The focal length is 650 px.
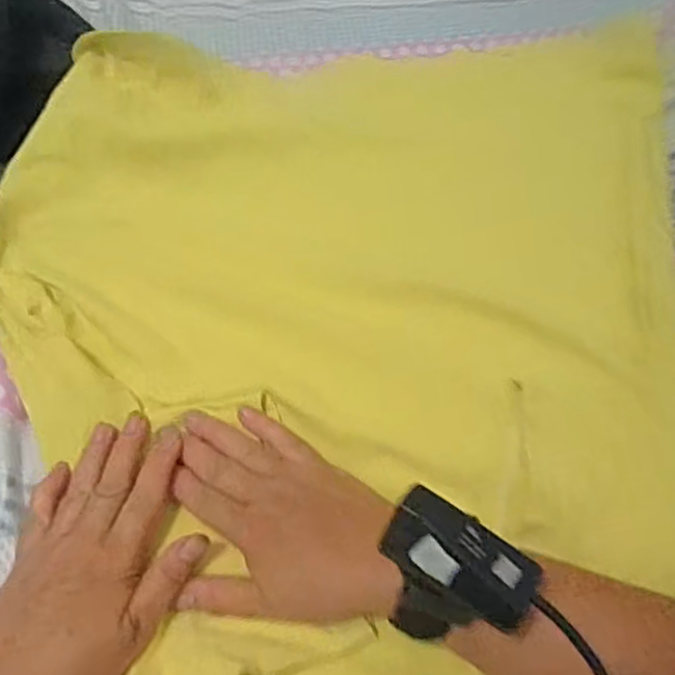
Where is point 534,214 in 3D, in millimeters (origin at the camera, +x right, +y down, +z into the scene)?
(141, -86, 450)

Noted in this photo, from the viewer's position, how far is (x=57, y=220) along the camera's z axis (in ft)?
1.487

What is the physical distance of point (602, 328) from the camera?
15.72 inches

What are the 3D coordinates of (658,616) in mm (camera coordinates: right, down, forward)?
(151, 131, 284)

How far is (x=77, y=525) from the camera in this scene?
1.191 feet

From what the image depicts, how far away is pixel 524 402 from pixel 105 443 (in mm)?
249

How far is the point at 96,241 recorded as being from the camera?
0.452m

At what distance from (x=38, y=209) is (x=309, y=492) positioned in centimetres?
26.4

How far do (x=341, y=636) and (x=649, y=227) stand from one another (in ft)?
1.053

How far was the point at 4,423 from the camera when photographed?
1.333 feet

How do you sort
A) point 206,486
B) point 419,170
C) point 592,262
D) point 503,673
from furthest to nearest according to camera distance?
point 419,170 > point 592,262 > point 206,486 > point 503,673

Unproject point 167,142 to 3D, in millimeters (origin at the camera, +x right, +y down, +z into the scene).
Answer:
(-115, -135, 479)

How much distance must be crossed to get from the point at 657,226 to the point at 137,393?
355 mm

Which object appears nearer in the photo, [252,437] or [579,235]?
[252,437]

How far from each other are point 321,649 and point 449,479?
0.379ft

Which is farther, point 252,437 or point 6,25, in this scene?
point 6,25

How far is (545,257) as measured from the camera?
434 millimetres

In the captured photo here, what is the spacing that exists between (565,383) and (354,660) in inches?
7.87

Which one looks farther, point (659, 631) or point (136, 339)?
point (136, 339)

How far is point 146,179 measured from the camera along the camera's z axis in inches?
18.39

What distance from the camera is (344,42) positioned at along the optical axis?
0.568 m

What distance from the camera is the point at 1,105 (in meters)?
0.491

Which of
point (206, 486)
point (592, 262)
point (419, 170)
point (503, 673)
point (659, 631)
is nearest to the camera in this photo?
point (659, 631)
